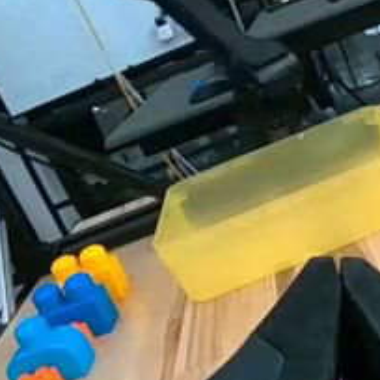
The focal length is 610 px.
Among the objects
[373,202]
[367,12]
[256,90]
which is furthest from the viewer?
[367,12]

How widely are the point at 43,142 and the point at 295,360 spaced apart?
735mm

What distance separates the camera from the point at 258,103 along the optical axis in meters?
0.725

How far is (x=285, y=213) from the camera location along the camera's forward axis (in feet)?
1.715

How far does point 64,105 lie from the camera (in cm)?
323.8

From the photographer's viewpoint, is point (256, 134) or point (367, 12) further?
point (367, 12)

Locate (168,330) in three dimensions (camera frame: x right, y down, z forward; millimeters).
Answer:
(-16, 123, 541)

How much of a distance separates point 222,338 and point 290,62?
1.229 ft

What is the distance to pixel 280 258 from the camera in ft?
1.775

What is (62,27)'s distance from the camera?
117.22 inches

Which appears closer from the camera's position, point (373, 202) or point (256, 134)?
point (373, 202)

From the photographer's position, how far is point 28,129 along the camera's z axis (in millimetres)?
777

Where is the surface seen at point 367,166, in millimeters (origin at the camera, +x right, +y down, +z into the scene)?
(154, -20, 504)

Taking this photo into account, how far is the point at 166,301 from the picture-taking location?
60.0cm

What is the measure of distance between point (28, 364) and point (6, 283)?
0.264 meters

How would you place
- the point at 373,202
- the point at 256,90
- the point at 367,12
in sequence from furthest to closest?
the point at 367,12 → the point at 256,90 → the point at 373,202

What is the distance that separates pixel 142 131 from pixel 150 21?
1.752 m

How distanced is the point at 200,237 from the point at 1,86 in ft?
9.370

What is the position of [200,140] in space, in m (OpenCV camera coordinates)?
(0.027, -0.102, 1.251)

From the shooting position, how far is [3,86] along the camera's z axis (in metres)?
3.174

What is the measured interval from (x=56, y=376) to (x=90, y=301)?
8.4 centimetres

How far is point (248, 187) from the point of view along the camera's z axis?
0.699 m
